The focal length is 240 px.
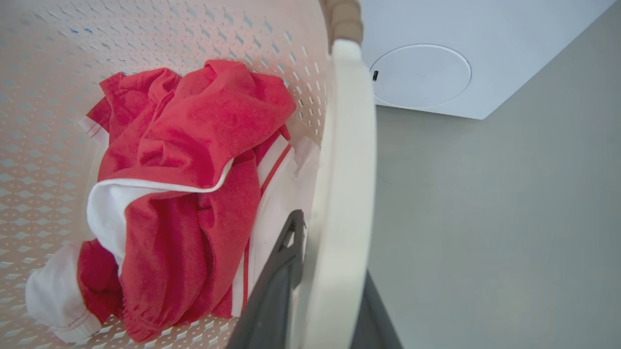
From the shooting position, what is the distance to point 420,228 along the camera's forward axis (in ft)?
0.89

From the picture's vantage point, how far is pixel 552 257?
0.24 m

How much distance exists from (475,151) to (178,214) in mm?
310

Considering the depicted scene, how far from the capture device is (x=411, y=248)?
10.54 inches

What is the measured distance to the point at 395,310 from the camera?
258 mm

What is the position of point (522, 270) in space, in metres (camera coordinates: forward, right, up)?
(0.242, 0.223, -0.082)

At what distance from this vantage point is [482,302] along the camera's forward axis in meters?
0.24

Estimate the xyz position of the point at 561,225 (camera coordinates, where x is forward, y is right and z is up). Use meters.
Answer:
(0.243, 0.268, -0.035)

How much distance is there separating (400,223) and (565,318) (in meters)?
0.19

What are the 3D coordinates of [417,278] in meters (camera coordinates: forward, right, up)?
(0.261, 0.118, -0.095)

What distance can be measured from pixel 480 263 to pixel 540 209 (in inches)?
3.53

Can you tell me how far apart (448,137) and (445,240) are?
121mm

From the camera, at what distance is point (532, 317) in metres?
0.23

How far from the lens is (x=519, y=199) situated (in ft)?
0.84

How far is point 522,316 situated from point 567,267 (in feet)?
0.23

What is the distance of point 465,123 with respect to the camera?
0.28 meters

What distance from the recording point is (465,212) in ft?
0.87
